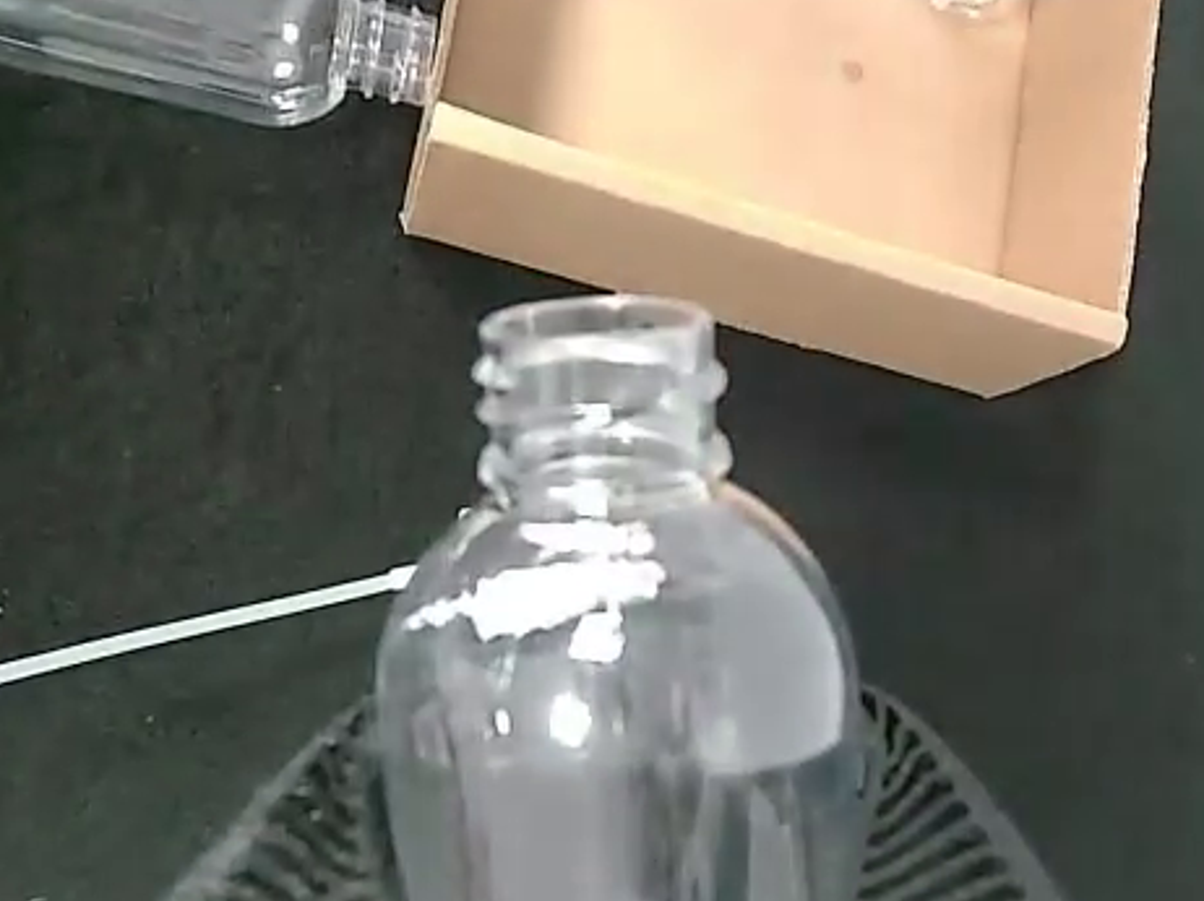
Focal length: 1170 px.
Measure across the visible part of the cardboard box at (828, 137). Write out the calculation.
True span ≈ 15.3 cm
Opposite edges: (434, 99), (1145, 168)
Apparent span = √((1145 − 434)² + (168 − 99)²) = 714 px
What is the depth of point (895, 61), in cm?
29.4
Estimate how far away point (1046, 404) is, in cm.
30.0
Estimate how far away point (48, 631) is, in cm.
22.6
